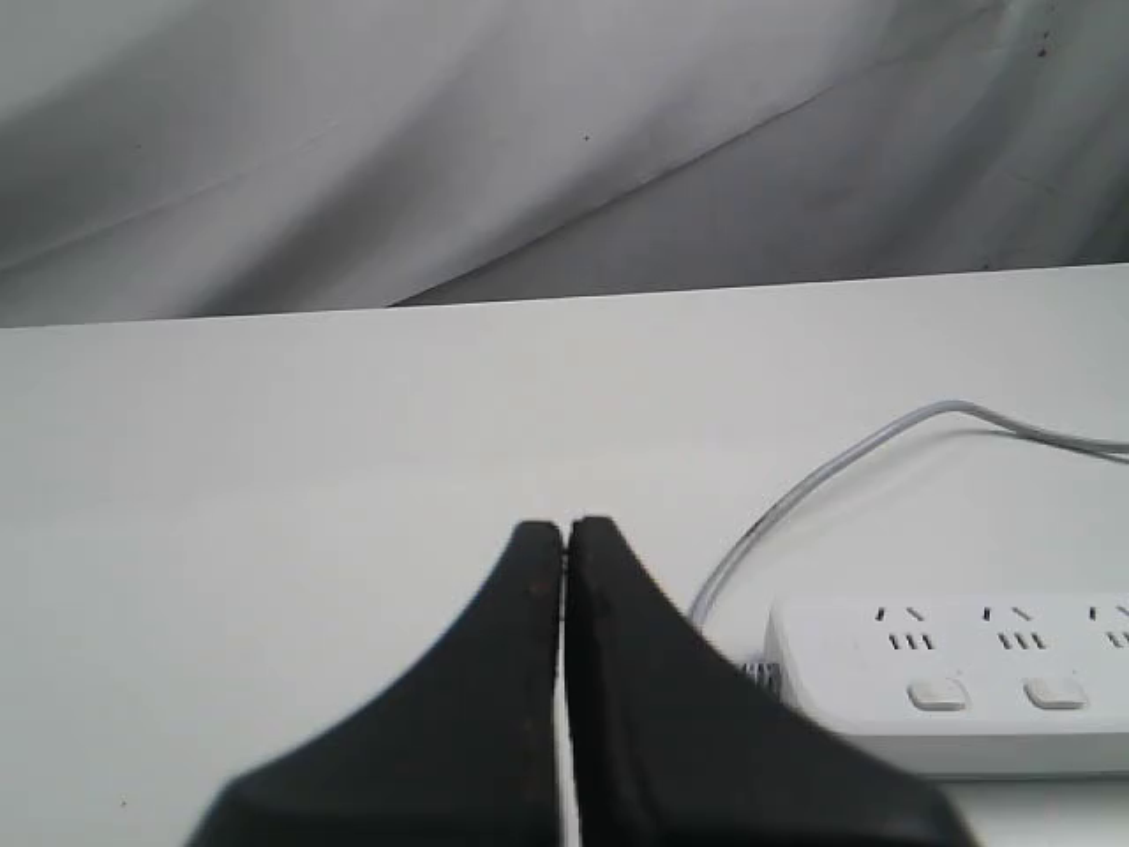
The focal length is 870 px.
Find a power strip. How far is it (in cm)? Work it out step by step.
Location: (955, 687)
Edge pixels: (946, 598), (949, 776)
Apparent size = sqrt((949 - 946)^2 + (776 - 598)^2) = 178 px
Actual size: about 6.9 cm
Distance from the camera = focal length * actual size / apparent size = 870 * 6.9 / 178 = 33.7 cm
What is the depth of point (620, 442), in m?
0.52
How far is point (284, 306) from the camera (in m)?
0.91
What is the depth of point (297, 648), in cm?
37.4
